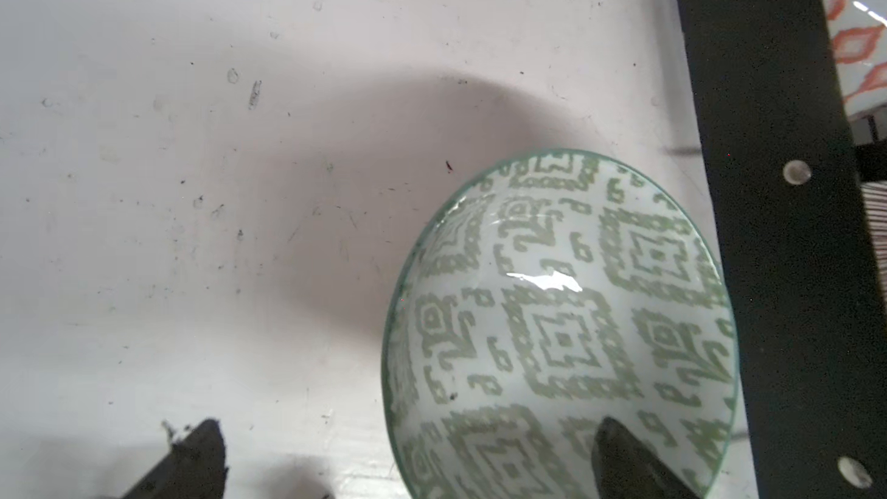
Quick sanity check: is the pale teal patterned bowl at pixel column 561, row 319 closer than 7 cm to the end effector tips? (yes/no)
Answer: no
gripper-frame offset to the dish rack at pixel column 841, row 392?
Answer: right by 14.4 cm, down by 2.5 cm, forward by 3.1 cm
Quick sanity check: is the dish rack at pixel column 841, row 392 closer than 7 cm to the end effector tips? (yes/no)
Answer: no
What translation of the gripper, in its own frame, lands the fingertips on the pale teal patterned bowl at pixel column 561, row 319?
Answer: right by 6.6 cm, down by 3.0 cm, forward by 7.1 cm
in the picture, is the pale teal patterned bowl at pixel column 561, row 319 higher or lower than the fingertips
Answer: higher
